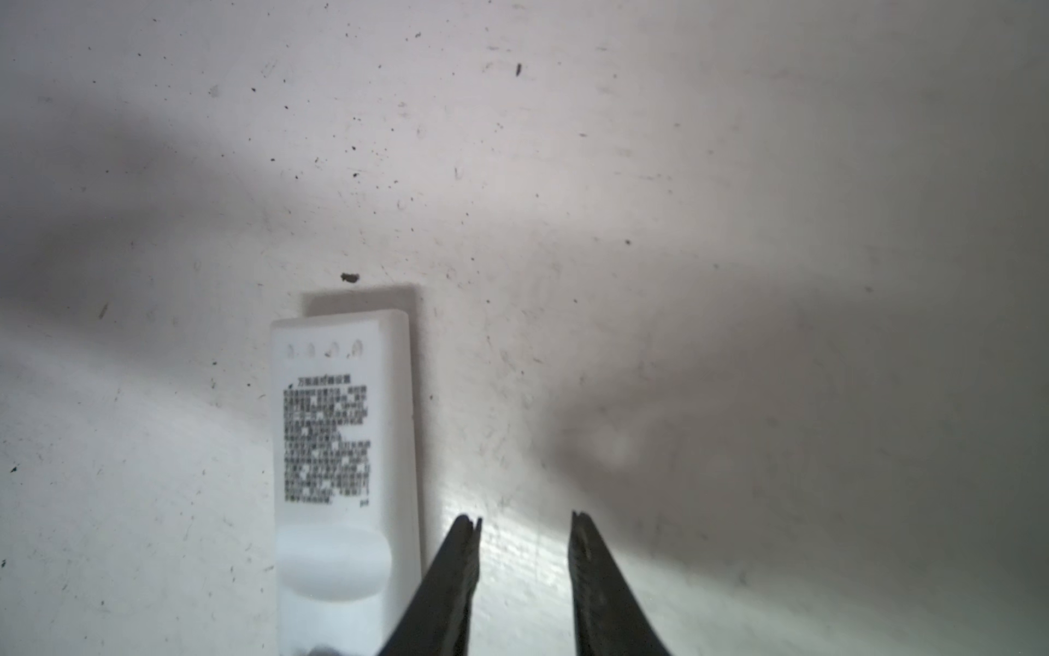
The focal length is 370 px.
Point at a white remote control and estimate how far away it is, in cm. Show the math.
Position in the image: (344, 433)
Edge pixels: (275, 486), (415, 481)
Apparent span = √((415 - 275)² + (486 - 481)²) = 140 px
Physical span ≈ 4.7 cm
Depth = focal length × physical span / apparent span = 370 × 4.7 / 140 = 12.4 cm
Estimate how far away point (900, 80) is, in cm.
10.3
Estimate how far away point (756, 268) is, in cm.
10.9
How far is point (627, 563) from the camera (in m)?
0.12
